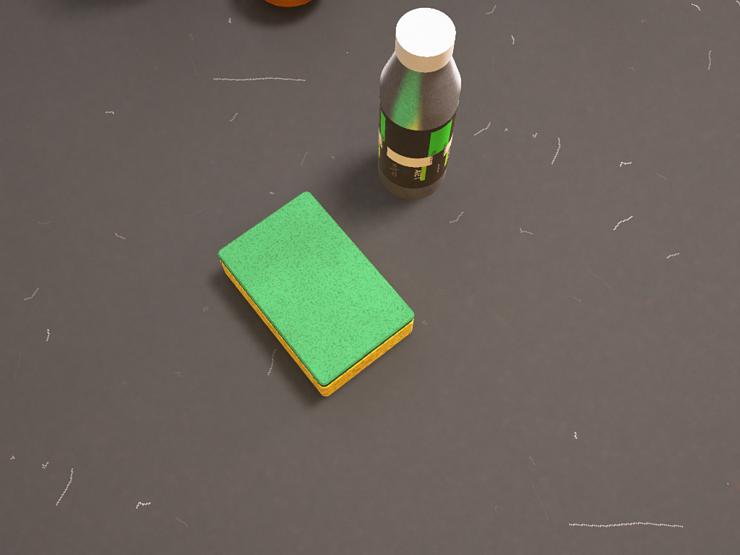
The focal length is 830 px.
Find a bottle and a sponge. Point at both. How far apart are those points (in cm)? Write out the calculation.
Bottle: pixel (418, 105), depth ≈ 44.2 cm
Sponge: pixel (316, 293), depth ≈ 48.2 cm
Gap in the image plane ≈ 11.6 cm
Depth gap = 48.2 − 44.2 = 4.0 cm
Distance = √(gap in the image plane² + depth gap²) = √(11.6² + 4.0²) = 12.3 cm
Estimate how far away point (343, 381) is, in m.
0.48
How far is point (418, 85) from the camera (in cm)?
43.2
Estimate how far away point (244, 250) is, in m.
0.49
